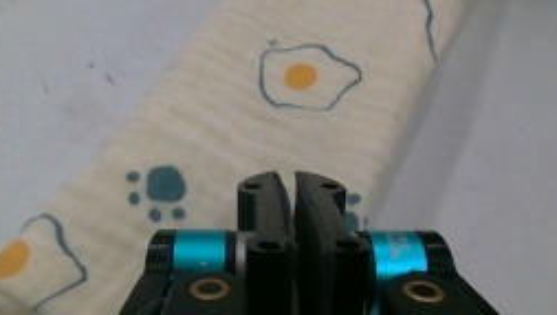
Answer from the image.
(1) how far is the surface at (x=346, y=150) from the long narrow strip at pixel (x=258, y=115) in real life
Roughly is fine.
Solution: ~1in
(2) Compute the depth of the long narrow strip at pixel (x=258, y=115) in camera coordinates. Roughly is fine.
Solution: ~5in
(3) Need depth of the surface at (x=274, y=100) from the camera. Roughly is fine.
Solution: ~5in
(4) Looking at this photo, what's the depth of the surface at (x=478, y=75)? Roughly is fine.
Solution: ~7in
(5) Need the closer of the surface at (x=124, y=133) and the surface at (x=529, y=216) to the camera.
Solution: The surface at (x=124, y=133)
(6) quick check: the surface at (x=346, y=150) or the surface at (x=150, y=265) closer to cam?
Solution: The surface at (x=150, y=265)
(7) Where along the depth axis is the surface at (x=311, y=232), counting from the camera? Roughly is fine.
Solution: ~3in
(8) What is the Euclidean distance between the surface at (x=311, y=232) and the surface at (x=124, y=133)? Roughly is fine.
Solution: ~2in
